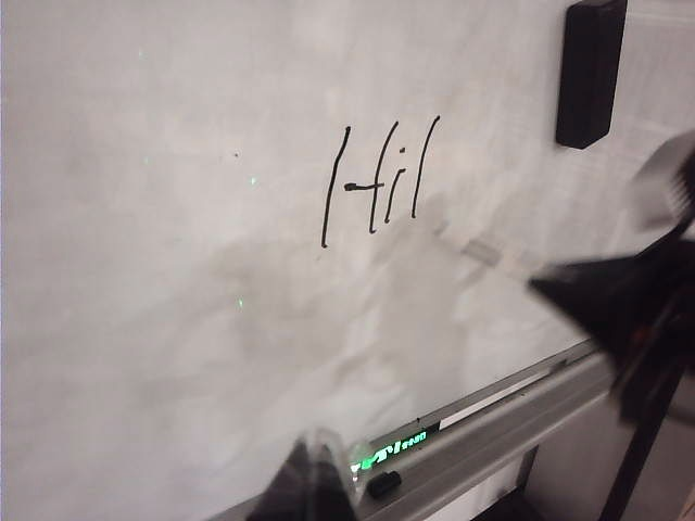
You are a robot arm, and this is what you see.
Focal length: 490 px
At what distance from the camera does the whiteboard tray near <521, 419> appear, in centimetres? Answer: 61.4 cm.
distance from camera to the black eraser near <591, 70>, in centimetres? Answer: 41.5 cm.
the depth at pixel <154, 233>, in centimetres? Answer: 27.2 cm.
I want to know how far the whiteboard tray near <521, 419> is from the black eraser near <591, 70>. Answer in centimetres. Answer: 40.8 cm.
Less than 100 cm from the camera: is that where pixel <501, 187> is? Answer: Yes.
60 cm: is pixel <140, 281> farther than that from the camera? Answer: No.
